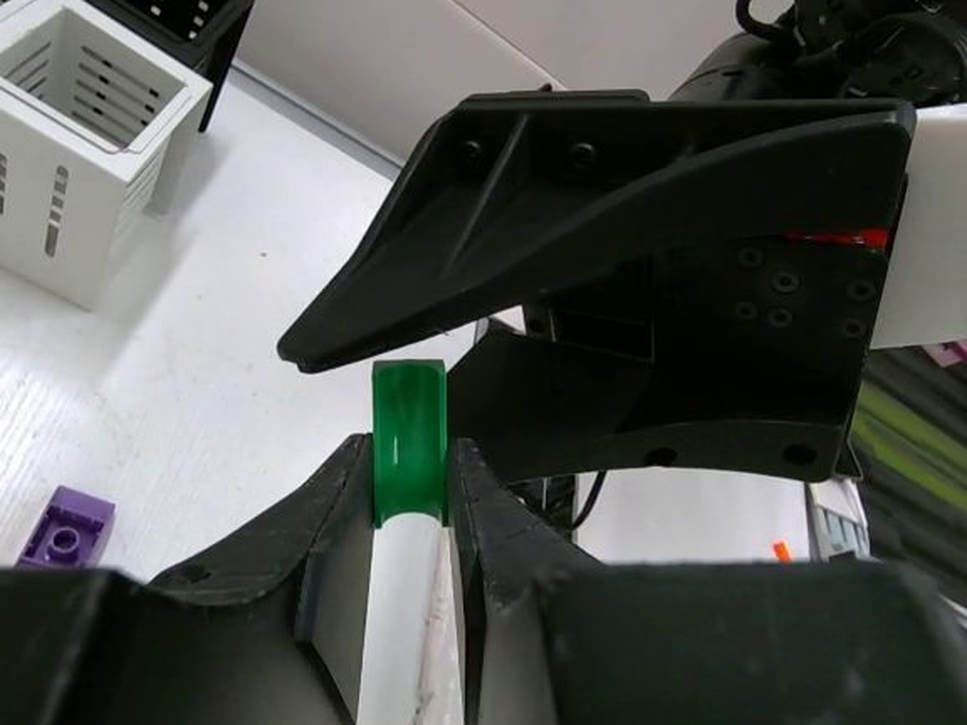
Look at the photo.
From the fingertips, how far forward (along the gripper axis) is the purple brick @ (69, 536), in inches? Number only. 2.8
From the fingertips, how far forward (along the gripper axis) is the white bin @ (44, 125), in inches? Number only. 8.8
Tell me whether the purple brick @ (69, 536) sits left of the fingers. Yes
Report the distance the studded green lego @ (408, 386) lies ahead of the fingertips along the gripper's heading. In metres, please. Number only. 0.006
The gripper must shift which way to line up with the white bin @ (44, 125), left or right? left
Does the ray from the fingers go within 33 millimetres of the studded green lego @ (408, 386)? Yes
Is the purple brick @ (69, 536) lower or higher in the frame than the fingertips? Lower
